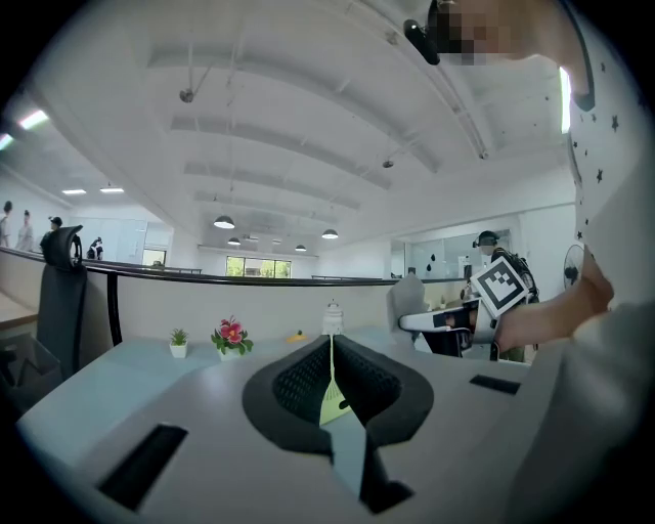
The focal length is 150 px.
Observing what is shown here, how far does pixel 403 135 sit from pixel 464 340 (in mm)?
3481

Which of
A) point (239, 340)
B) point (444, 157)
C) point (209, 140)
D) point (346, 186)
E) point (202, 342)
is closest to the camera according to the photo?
point (239, 340)

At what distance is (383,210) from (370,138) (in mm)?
2465

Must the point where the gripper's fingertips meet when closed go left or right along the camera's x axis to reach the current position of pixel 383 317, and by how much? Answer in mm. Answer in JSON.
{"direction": "right", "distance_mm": 342}

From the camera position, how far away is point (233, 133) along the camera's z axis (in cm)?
217.2

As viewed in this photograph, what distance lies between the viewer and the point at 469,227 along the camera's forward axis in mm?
3390

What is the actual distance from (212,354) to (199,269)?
6.161 meters

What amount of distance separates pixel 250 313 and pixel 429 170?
4.086 meters

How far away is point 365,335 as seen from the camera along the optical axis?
0.711m

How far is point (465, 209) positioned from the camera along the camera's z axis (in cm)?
266.8

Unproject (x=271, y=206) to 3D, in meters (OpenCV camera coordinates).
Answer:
(-1.983, -1.902, 5.039)

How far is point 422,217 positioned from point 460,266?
1.995 meters

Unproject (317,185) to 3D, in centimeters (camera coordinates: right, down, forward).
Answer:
(-32.3, -223.9, 433.1)

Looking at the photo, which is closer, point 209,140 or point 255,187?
point 209,140

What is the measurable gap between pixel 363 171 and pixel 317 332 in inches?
160.60

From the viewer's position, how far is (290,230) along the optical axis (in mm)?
6168

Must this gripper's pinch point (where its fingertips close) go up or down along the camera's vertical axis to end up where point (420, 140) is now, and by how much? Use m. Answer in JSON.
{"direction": "up", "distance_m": 2.370}

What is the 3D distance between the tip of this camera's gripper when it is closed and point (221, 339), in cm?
41.9

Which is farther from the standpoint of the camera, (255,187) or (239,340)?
(255,187)

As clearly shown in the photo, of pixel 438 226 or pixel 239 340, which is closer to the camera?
pixel 239 340

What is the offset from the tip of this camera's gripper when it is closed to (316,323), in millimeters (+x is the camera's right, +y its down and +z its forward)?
(-65, 251, 596)

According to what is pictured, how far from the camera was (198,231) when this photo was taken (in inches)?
185.51

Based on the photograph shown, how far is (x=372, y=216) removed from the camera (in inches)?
200.89

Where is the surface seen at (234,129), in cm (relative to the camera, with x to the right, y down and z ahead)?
(-179.9, -252.5, 215.3)

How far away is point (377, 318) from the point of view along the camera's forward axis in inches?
35.34

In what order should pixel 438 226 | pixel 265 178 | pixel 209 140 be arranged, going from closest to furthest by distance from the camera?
pixel 209 140 < pixel 438 226 < pixel 265 178

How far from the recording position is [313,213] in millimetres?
5716
